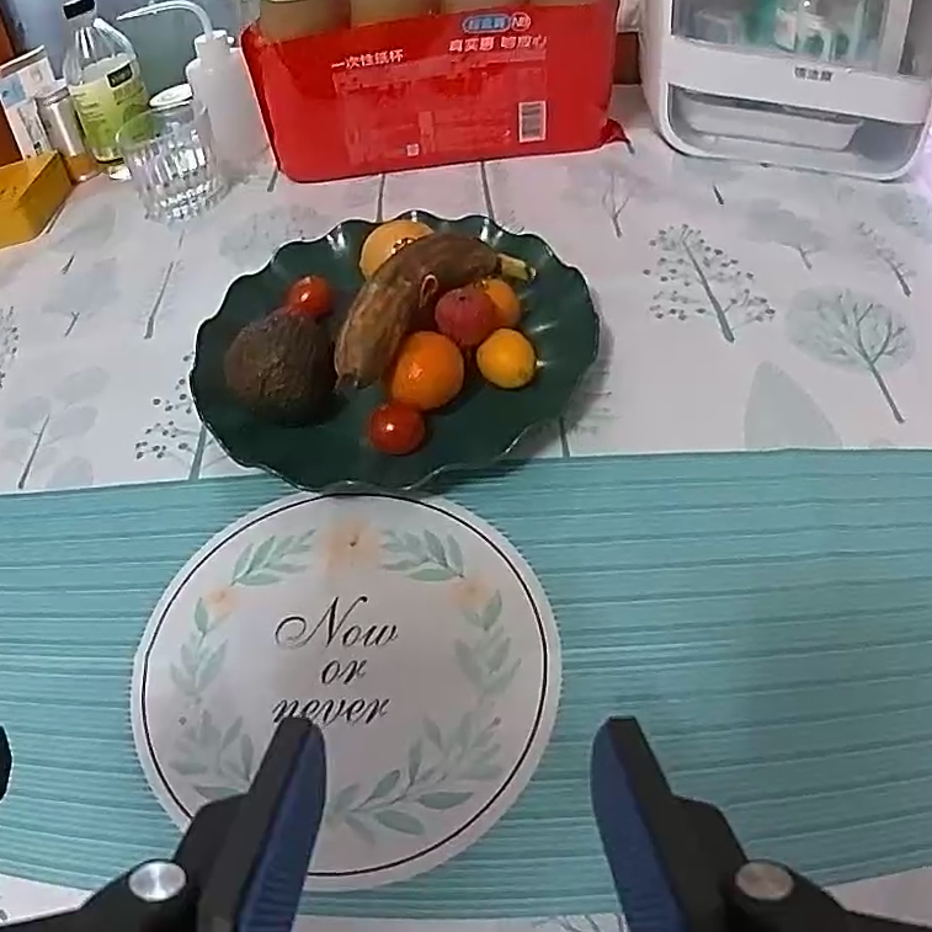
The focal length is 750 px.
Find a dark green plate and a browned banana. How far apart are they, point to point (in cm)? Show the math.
Dark green plate: pixel (553, 381), depth: about 40.7 cm
Browned banana: pixel (393, 296), depth: about 38.2 cm
Offset across the image: about 9.6 cm
Depth offset = 40.7 - 38.2 = 2.5 cm
Total distance = sqrt(offset across the image^2 + depth offset^2) = sqrt(9.6^2 + 2.5^2) = 9.9 cm
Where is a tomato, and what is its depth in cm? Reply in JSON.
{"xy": [398, 429], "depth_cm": 38.9}
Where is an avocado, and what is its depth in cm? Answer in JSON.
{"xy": [275, 365], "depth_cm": 37.9}
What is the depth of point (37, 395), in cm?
47.4
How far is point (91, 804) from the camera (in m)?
0.312
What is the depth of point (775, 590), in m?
0.346
